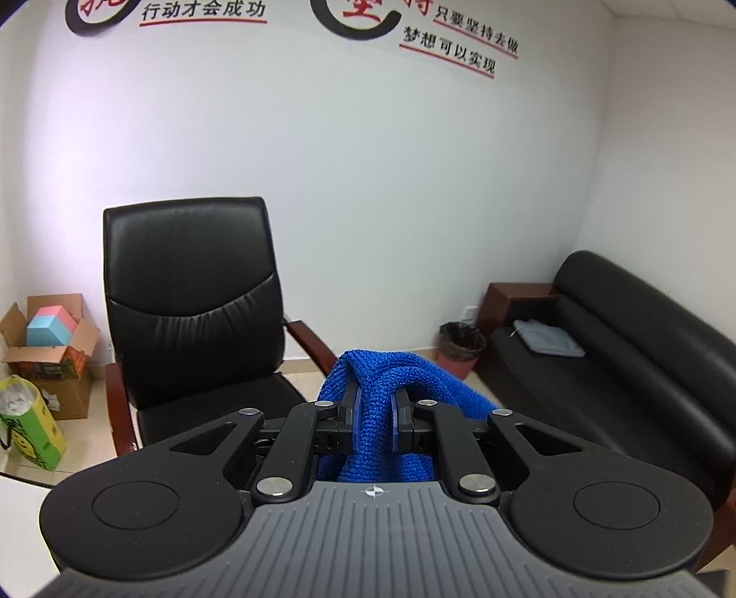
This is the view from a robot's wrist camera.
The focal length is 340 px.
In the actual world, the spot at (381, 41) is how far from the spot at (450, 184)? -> around 2.4 feet
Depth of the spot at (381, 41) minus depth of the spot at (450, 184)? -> around -1.4 feet
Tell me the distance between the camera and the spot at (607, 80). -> around 4.9 feet
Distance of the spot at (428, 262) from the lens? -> around 5.5 feet
